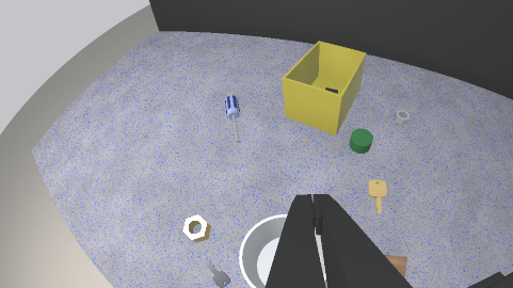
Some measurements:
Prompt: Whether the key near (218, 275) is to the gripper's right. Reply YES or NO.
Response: NO.

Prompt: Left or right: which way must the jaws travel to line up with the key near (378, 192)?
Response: Right.

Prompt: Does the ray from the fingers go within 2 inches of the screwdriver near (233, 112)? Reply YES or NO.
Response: NO.

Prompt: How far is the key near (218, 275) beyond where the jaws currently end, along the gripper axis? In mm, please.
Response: 96 millimetres.

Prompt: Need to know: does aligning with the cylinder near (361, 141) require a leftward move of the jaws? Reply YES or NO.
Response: NO.

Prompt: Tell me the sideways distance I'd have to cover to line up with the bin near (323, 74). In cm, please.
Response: Right 6.2 centimetres.

